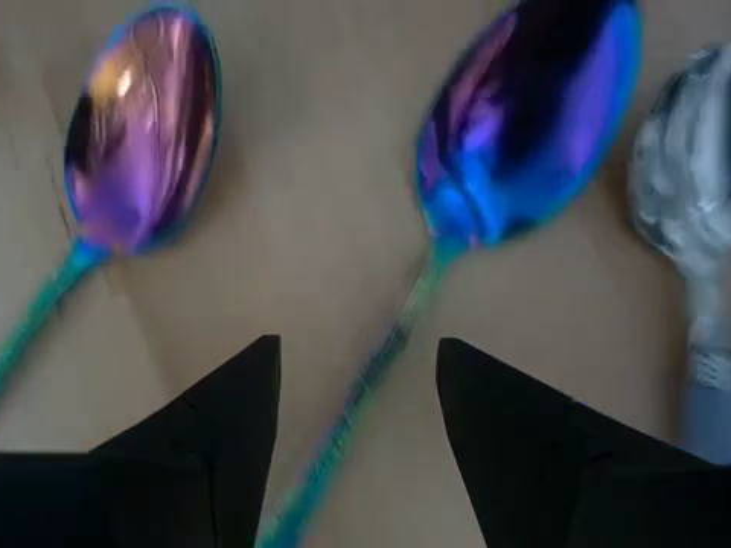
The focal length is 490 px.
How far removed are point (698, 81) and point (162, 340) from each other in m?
0.14

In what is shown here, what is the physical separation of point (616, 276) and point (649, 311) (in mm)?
12

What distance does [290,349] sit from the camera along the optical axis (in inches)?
5.09

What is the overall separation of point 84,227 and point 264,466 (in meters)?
0.08

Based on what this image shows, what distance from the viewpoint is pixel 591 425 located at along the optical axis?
0.07 m

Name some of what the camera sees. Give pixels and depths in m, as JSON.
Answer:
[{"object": "silver spoon", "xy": [707, 152], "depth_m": 0.121}]

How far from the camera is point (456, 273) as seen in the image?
131mm

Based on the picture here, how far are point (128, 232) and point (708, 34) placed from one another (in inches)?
6.19

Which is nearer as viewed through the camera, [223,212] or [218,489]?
[218,489]

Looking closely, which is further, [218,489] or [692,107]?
[692,107]

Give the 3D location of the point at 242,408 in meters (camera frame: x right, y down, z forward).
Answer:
(-0.018, 0.019, 0.070)

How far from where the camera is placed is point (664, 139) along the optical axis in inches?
4.85

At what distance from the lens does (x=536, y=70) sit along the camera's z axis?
4.39 inches

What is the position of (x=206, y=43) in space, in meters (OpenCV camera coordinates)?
(-0.037, -0.054, 0.112)

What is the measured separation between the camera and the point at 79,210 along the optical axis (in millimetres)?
117

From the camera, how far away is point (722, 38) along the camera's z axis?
0.14m

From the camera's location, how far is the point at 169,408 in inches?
2.68

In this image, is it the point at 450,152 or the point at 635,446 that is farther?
the point at 450,152
